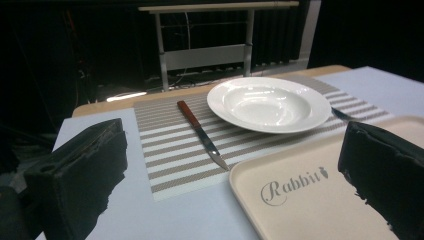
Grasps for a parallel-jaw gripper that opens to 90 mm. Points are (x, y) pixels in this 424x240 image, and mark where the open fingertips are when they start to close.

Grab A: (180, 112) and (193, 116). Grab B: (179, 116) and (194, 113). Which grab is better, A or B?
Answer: B

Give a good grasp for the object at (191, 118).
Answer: [[181, 119], [197, 116]]

